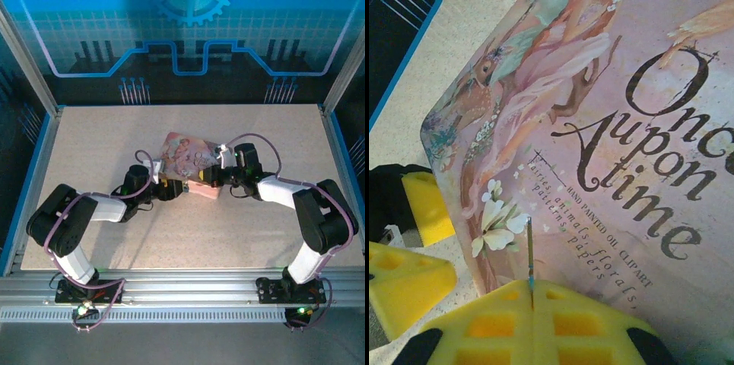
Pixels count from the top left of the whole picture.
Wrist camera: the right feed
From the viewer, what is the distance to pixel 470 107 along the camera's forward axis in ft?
0.582

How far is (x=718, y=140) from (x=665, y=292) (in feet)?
0.151

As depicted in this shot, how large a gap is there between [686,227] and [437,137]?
156mm

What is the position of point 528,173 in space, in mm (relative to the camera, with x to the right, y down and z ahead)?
(-10, -4, 128)

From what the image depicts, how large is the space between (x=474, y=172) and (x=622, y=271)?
9.1 cm

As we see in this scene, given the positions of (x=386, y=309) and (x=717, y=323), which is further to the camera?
(x=386, y=309)

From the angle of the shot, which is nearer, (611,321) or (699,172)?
(611,321)

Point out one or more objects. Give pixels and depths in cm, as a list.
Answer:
- box lid [627, 152]: 10.4 cm
- key [530, 247]: 11.2 cm

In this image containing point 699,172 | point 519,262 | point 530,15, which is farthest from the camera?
point 530,15

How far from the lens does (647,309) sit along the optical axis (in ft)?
0.274

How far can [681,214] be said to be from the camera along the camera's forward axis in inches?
3.46

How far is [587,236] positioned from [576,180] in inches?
0.87

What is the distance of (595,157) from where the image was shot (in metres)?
0.111

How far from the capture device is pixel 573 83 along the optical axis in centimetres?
13.1

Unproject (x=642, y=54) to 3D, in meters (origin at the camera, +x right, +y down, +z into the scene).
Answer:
(0.034, -0.049, 0.115)

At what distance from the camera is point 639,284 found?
0.087 metres

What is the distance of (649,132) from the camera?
10.2cm

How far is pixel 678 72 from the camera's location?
0.342 ft
